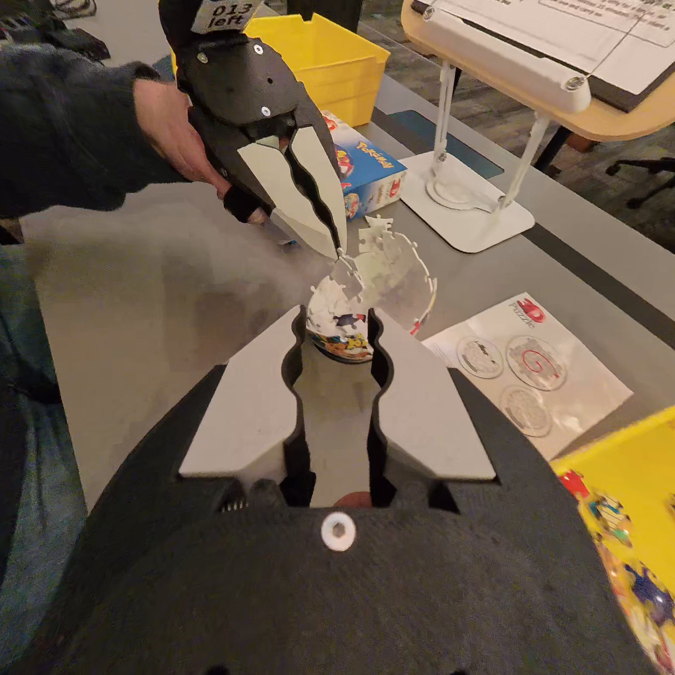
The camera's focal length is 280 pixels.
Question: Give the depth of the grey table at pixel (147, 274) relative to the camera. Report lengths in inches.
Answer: 12.6 inches.

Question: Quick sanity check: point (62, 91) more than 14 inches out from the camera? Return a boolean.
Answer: False

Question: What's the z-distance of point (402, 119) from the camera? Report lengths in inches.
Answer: 22.5 inches.

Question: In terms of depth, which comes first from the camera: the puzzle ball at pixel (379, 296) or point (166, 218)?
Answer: The puzzle ball at pixel (379, 296).

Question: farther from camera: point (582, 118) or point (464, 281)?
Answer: Point (464, 281).

